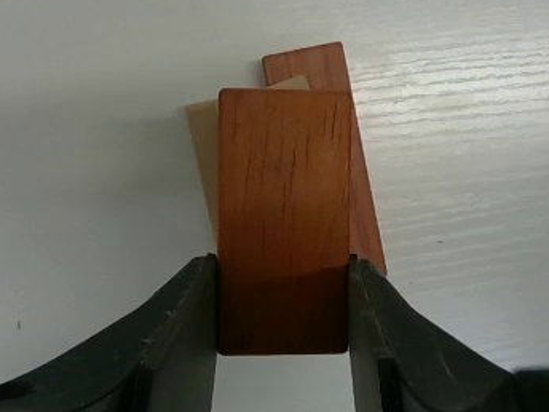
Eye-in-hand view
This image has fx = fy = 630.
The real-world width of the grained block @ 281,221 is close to 2.9 cm.
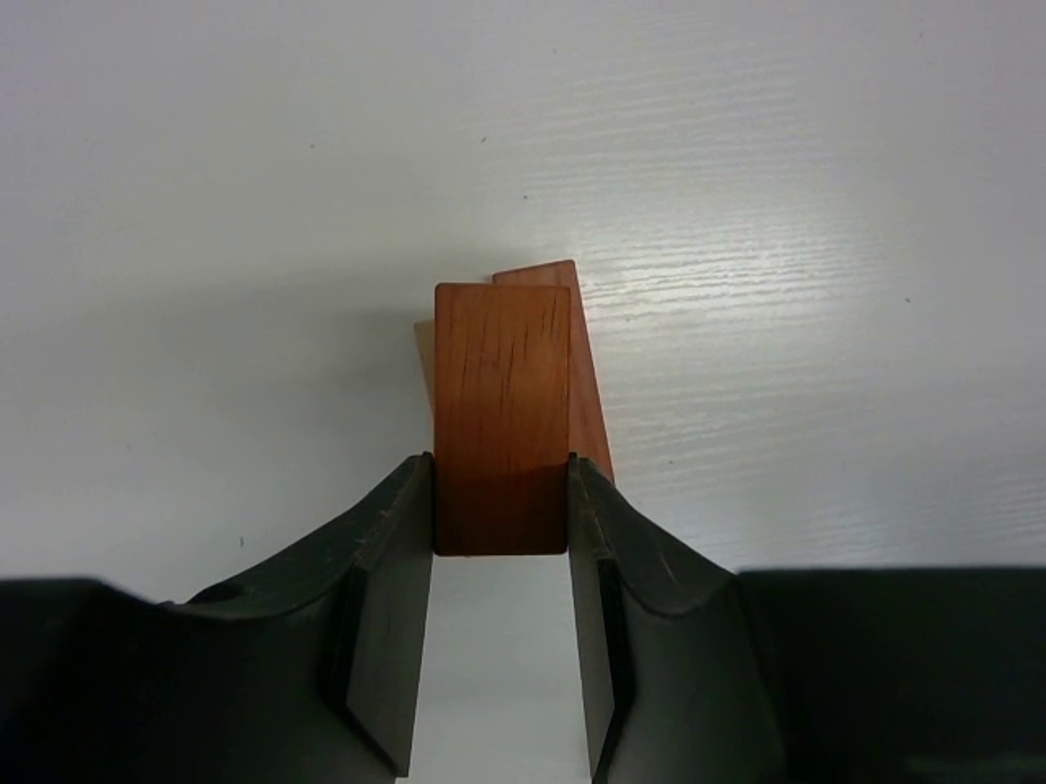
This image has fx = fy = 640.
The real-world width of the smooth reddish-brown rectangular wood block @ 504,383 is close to 2.9 cm.
